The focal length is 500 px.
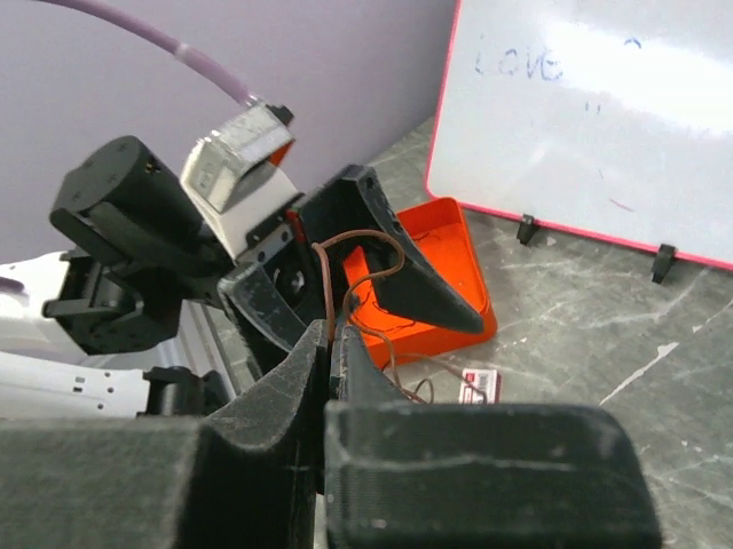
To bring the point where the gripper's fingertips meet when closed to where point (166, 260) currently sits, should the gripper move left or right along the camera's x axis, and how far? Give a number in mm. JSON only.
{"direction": "left", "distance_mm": 111}

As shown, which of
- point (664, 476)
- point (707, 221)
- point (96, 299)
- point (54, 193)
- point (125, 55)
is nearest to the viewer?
point (96, 299)

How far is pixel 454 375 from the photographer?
566 millimetres

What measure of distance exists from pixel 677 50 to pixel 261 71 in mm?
483

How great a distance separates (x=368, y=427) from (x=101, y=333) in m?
0.356

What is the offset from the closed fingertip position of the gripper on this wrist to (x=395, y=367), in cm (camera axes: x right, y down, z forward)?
(4.3, 9.4, 44.7)

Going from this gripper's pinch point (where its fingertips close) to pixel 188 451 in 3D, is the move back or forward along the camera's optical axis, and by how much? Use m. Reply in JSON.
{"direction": "back", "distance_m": 0.116}

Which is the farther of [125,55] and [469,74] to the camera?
[469,74]

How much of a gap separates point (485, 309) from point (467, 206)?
0.183 m

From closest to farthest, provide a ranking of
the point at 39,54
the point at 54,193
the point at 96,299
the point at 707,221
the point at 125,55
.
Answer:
the point at 96,299
the point at 707,221
the point at 39,54
the point at 125,55
the point at 54,193

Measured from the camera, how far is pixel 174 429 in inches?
1.33

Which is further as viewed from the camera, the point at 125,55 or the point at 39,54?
the point at 125,55

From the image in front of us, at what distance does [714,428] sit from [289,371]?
19.34 inches

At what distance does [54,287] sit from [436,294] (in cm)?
26.2

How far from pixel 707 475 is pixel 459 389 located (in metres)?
0.231

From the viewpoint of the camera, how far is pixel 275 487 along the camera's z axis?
51mm

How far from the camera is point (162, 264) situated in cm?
29.9

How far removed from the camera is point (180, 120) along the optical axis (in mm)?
647

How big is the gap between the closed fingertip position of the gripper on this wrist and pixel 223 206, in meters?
0.115

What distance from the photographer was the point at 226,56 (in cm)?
62.8

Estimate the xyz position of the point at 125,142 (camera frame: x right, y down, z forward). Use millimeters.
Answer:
(-141, -77, 285)

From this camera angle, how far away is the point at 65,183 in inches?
11.42

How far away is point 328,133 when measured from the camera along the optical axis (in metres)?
0.773

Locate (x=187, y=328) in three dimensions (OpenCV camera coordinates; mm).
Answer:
(-277, 84, 761)

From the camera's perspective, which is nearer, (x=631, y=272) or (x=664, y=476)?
(x=664, y=476)

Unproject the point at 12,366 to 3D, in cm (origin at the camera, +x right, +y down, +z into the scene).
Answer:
(-32.6, 8.5, 44.5)

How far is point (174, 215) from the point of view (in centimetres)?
28.6
